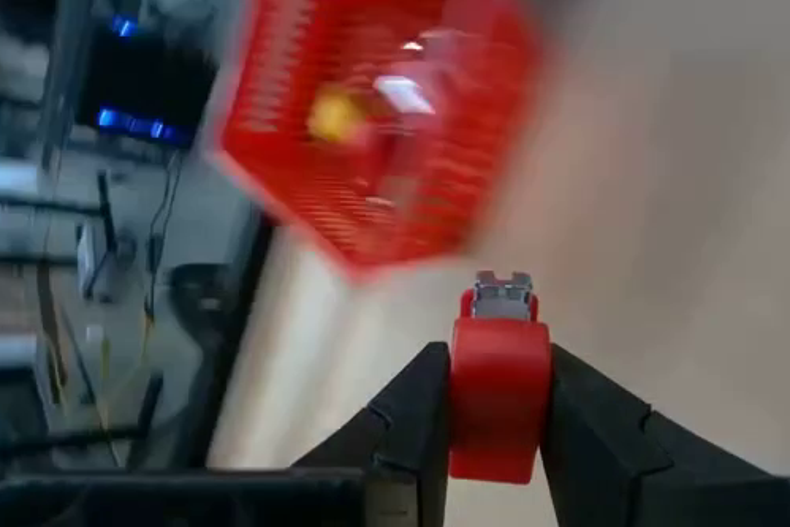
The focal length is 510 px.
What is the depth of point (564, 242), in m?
0.187
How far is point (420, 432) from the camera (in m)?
0.068
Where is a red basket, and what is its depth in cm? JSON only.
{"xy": [387, 127], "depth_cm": 25.1}
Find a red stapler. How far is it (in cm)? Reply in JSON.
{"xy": [499, 386], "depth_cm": 8.7}
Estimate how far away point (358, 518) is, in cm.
3.6
